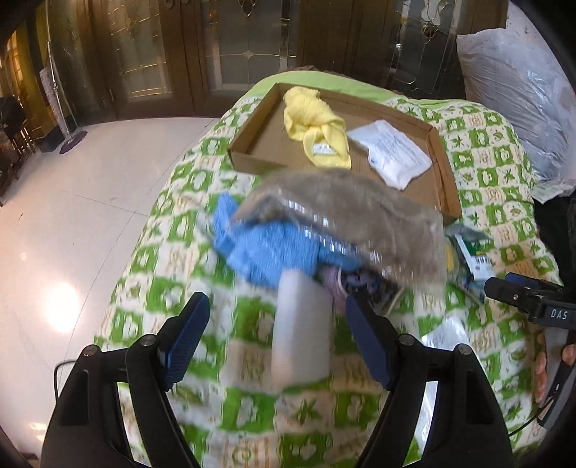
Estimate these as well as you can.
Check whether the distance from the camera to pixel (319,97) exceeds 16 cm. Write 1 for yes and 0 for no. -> 1
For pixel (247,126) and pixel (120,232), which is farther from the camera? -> Pixel (120,232)
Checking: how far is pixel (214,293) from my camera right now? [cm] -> Approx. 16.9 cm
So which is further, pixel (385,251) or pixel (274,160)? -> Pixel (274,160)
